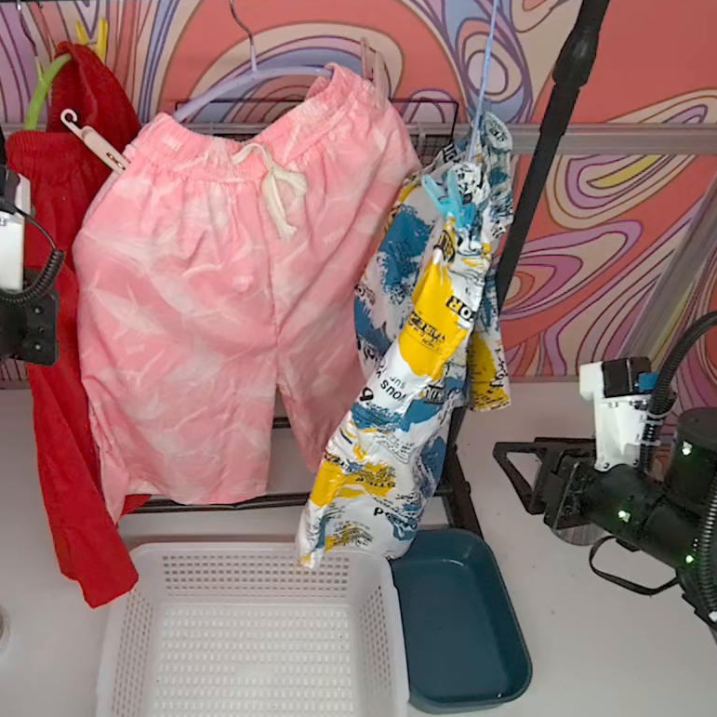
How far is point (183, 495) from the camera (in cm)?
91.3
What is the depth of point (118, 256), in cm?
63.7
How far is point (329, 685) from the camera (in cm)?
87.8
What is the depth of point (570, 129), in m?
0.70
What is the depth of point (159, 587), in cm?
93.1
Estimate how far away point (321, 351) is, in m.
0.89
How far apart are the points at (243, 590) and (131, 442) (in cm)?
26.0
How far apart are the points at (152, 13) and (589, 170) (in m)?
0.63
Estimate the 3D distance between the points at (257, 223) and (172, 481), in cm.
34.7
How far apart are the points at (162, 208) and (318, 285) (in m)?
0.24
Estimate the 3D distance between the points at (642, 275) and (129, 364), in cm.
86.6
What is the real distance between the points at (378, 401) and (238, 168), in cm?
27.5
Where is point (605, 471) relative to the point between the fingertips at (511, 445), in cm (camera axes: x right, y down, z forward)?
4.3, 2.1, -9.9
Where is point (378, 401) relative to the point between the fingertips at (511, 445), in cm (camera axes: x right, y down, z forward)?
-13.5, -4.0, -4.2
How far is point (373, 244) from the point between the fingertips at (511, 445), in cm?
29.3
